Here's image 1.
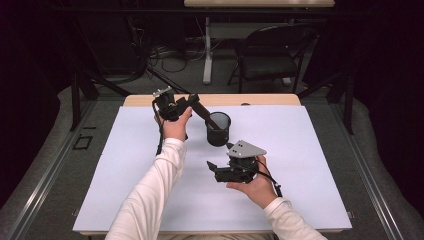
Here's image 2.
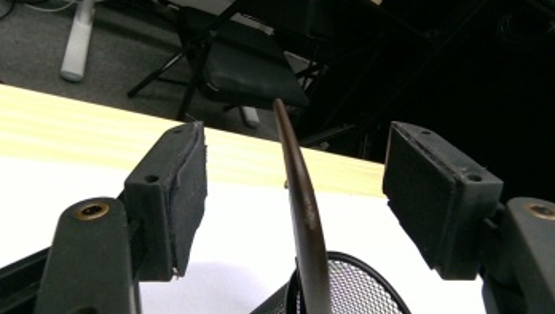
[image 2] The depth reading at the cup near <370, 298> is 21.4 cm.
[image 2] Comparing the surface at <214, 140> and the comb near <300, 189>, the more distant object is the surface at <214, 140>.
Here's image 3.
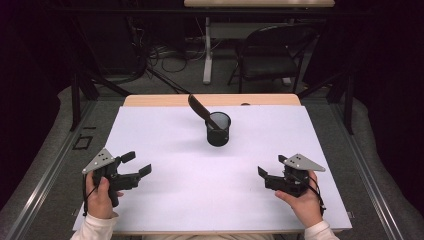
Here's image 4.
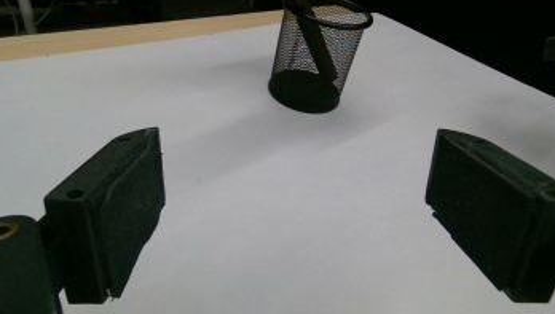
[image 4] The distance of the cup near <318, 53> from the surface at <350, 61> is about 4.0 cm.
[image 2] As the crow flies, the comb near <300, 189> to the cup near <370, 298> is 16.0 cm.
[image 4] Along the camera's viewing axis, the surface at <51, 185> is 23.8 cm out.
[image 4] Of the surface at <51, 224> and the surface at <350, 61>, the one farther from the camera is the surface at <350, 61>.
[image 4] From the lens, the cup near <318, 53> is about 32.5 cm away.
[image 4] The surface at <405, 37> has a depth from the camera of 61.5 cm.
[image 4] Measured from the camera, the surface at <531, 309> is 23.9 cm away.
